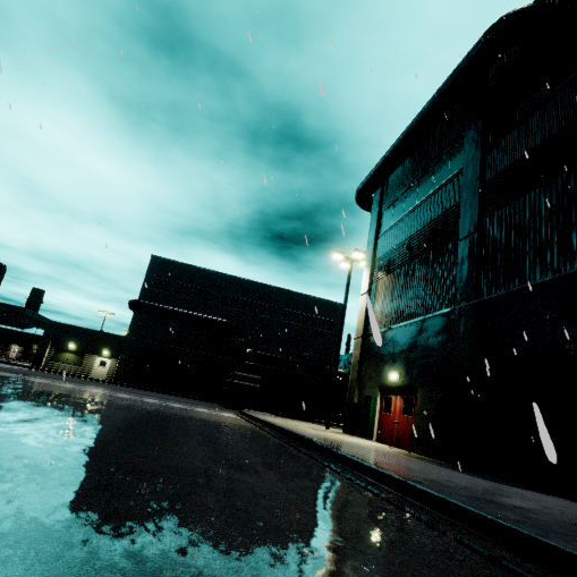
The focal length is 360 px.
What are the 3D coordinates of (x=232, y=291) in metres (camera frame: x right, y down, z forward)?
(-6.79, 0.47, 44.58)

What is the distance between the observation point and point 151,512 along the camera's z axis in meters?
2.81

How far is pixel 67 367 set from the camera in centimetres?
3790

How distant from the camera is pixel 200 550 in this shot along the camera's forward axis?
7.56 ft

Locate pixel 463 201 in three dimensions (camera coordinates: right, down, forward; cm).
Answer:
(639, -317, 1340)

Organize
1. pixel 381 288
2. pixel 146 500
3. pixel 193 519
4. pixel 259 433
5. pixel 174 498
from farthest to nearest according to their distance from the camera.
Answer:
pixel 381 288
pixel 259 433
pixel 174 498
pixel 146 500
pixel 193 519

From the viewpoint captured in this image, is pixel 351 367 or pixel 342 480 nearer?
pixel 342 480

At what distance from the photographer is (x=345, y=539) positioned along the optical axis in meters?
3.06

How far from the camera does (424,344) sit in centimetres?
1373

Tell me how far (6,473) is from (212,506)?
181 cm

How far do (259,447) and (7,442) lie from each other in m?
5.20

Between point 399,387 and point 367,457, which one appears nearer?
point 367,457

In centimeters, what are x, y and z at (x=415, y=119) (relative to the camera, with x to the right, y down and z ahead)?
(561, -743, 1631)

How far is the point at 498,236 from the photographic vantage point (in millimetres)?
11477

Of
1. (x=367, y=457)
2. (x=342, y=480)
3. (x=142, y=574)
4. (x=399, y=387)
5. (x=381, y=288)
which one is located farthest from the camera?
(x=381, y=288)

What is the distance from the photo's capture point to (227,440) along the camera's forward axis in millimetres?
8407

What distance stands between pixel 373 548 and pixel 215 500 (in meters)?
1.51

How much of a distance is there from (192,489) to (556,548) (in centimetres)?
338

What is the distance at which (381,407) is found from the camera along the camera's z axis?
51.7ft

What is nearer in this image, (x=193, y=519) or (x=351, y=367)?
(x=193, y=519)

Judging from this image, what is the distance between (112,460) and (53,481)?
1215 mm

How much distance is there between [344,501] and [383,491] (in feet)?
3.71

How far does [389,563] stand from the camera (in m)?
2.69
